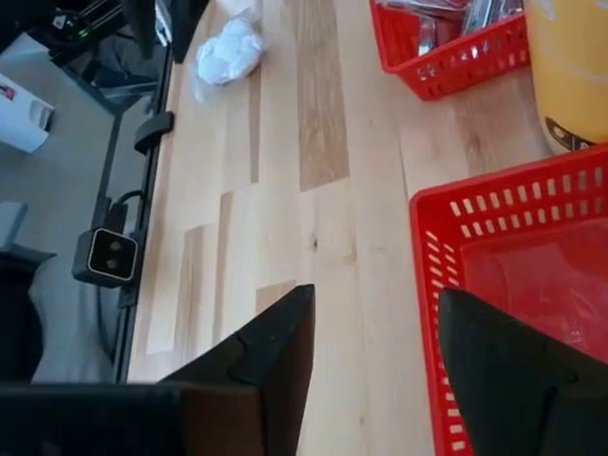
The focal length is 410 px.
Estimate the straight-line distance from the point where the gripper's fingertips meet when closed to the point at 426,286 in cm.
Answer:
10.2

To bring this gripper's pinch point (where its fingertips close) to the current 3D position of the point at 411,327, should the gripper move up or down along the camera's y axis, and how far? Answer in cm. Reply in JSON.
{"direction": "down", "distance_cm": 4.4}

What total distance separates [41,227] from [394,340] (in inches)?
101.53

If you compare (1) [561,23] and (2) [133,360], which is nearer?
(1) [561,23]

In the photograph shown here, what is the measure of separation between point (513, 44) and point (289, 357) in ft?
0.85

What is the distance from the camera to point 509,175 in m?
0.20

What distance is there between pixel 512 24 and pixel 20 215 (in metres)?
0.88

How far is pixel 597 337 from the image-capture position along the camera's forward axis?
0.649ft

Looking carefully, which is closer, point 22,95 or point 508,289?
point 508,289

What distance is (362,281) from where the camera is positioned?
28.3 centimetres

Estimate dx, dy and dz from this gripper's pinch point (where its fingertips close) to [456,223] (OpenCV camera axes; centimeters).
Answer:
(6.9, -2.2, 12.4)

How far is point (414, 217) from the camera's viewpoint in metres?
0.21

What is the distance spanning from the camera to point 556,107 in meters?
0.19

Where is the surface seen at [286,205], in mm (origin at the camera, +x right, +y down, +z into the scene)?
(-13, -18, 346)

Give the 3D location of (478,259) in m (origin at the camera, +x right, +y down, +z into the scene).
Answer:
(0.107, 0.019, 0.243)

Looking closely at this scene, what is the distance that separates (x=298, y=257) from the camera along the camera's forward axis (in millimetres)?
320

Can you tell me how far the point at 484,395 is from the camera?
0.250ft

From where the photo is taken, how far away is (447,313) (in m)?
0.09

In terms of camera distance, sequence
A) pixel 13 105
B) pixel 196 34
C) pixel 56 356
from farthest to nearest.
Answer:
pixel 13 105 > pixel 56 356 > pixel 196 34

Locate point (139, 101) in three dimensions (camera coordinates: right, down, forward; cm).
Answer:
(-57.0, -44.1, 148.4)

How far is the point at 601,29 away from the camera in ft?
0.43

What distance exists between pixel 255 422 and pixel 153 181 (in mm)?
440

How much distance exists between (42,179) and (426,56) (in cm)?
283.6

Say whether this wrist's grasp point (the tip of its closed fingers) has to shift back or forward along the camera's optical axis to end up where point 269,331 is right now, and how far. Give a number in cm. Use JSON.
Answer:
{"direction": "back", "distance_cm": 3.1}

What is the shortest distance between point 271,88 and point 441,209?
252mm

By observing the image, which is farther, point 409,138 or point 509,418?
point 409,138

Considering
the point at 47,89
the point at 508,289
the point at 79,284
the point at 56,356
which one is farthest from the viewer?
the point at 47,89
